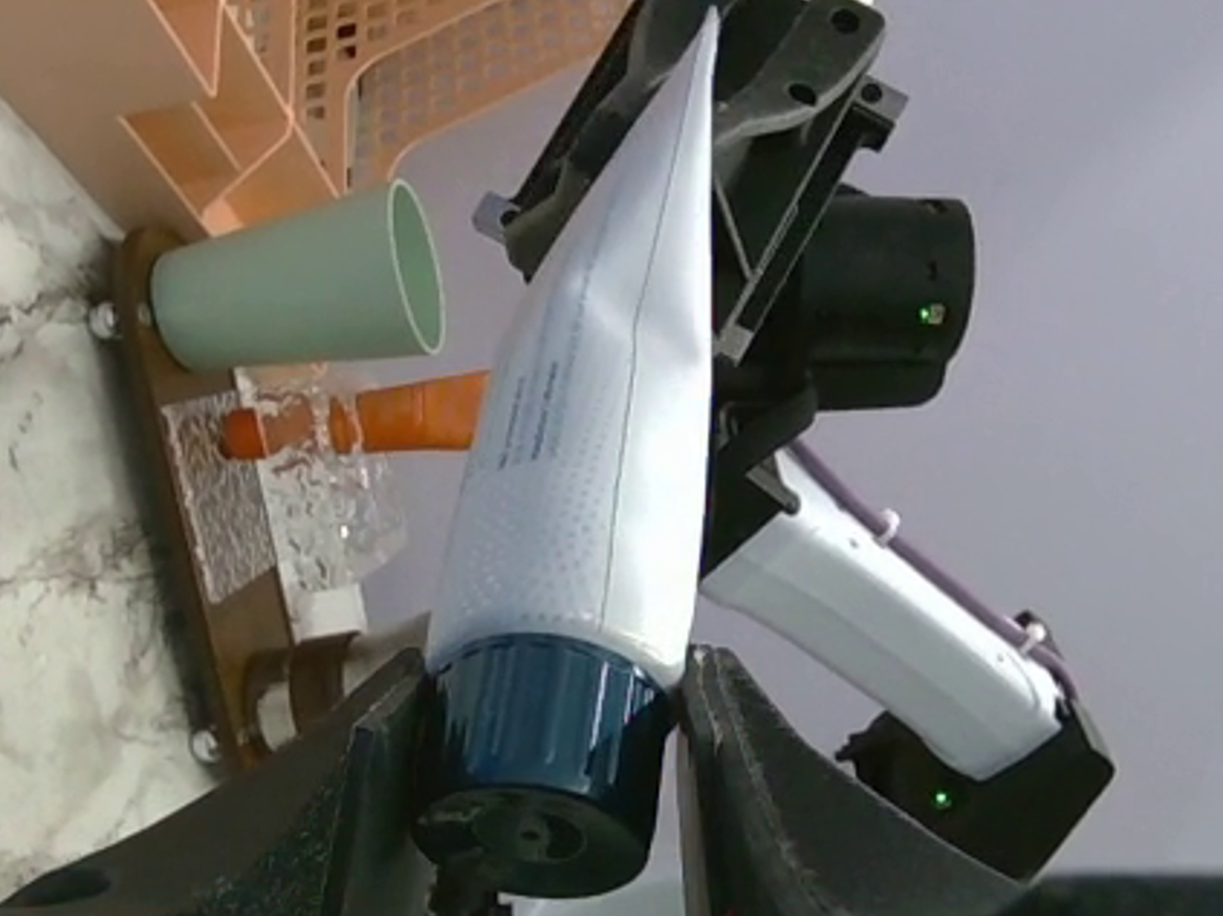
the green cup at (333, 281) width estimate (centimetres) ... 6.8
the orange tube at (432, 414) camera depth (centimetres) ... 59.4
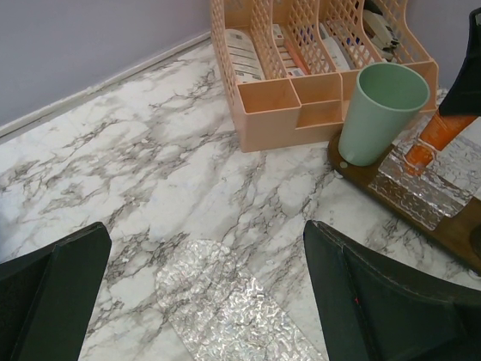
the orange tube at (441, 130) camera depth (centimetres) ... 40.3
